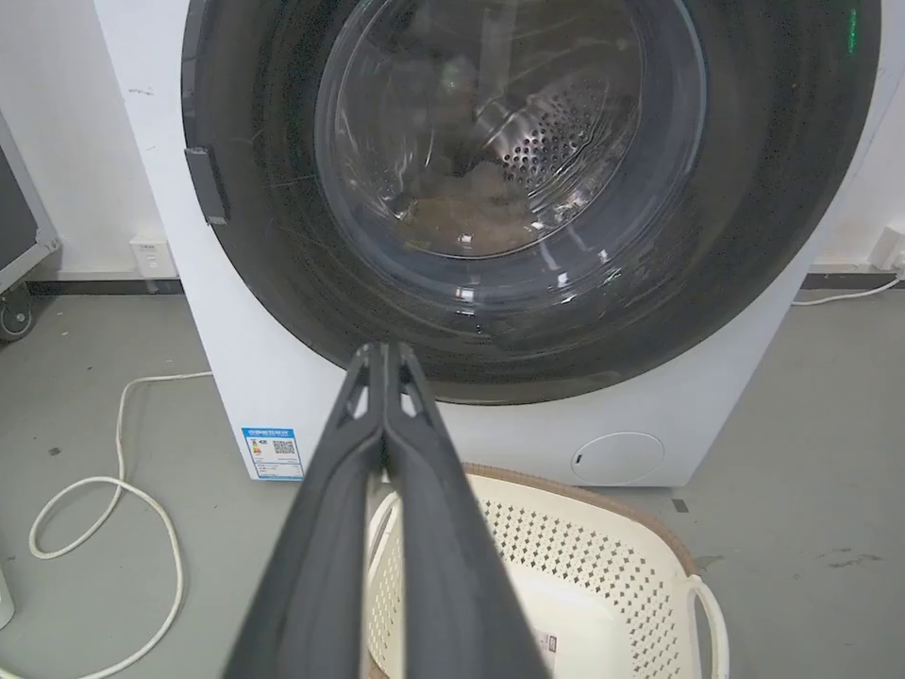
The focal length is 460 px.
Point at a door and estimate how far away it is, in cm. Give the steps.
Pixel: (762, 236)
Opposite edges: (199, 202), (829, 202)
Size in the image = 829 − 199 = 630 px
True size ≈ 48.8 cm
Depth = focal length × true size / size in the image = 460 × 48.8 / 630 = 35.6 cm
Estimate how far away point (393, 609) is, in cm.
48.5
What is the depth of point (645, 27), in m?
0.331
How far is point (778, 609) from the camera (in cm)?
52.0
